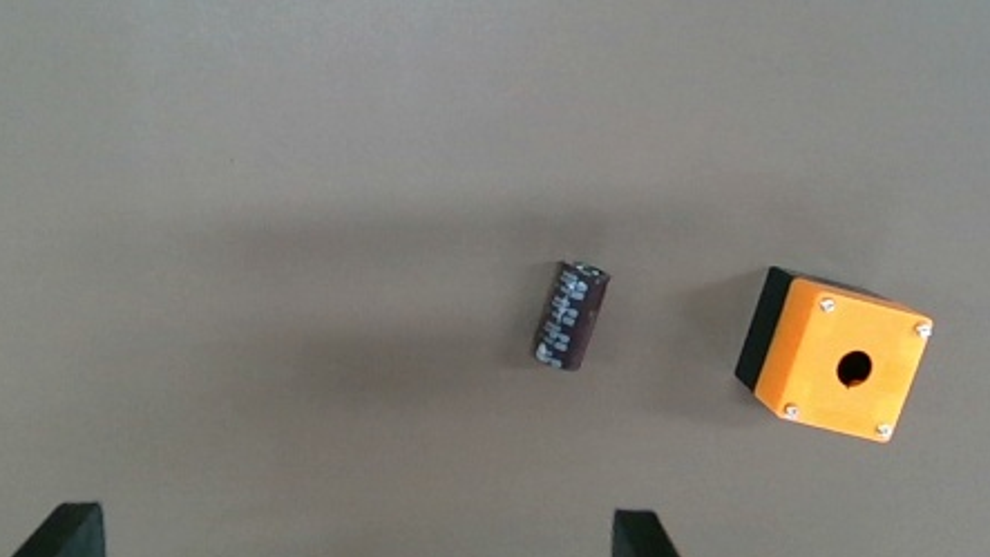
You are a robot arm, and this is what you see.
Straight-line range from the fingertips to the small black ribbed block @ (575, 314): 14 inches.
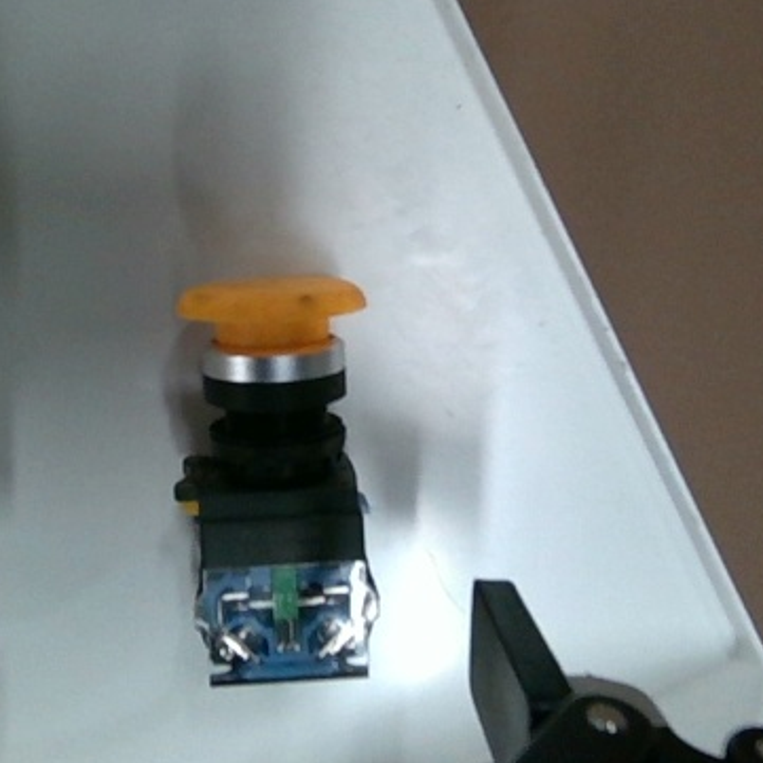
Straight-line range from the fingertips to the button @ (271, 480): 1 inch.
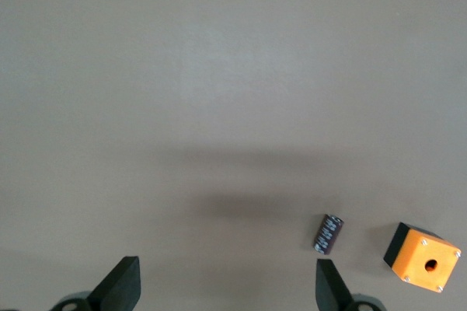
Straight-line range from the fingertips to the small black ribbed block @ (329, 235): 14 inches.
